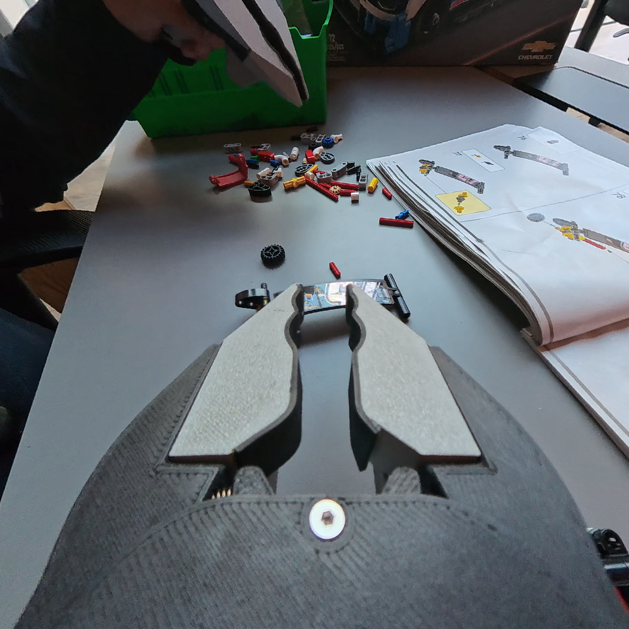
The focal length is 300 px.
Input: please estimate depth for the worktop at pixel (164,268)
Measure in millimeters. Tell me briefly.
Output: The camera is separated from the worktop at pixel (164,268) by 275 millimeters.
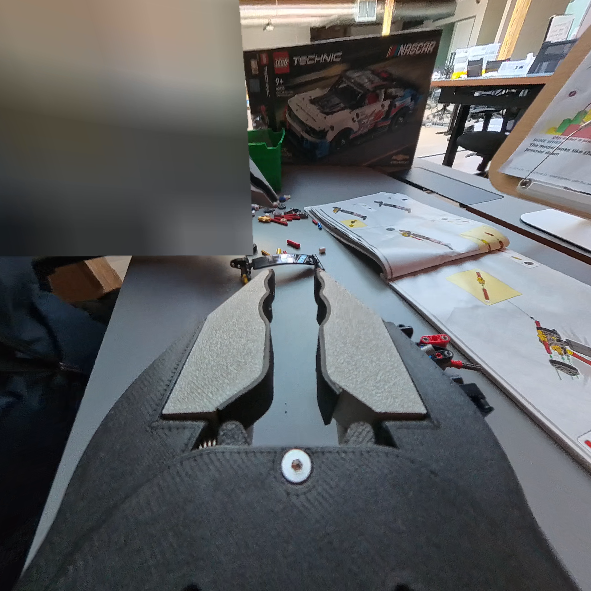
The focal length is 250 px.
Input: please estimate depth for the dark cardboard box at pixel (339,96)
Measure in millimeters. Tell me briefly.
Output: The camera is separated from the dark cardboard box at pixel (339,96) by 629 millimeters.
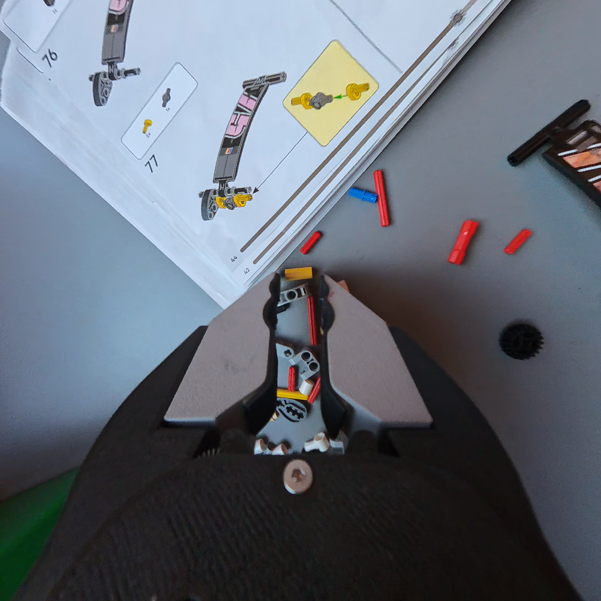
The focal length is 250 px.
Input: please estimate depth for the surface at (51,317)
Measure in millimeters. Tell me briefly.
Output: The camera is separated from the surface at (51,317) by 170 millimeters.
